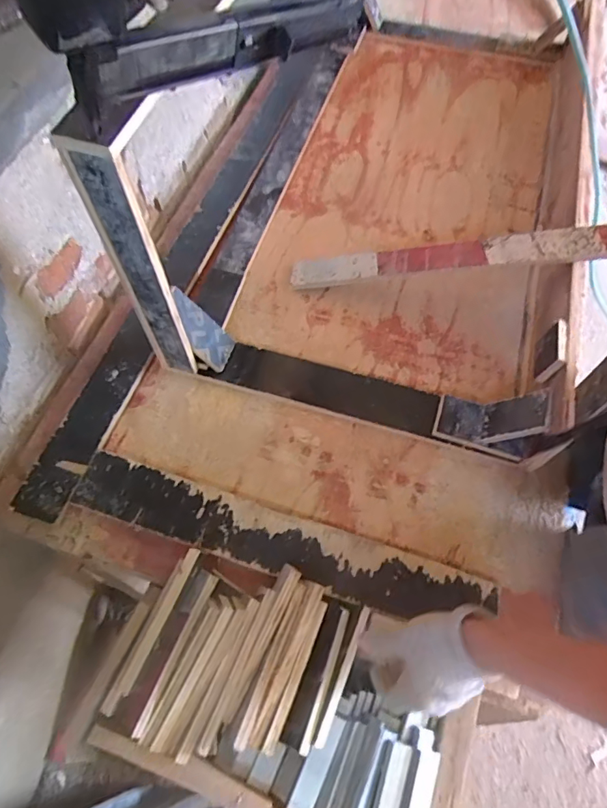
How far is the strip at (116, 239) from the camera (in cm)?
58.7
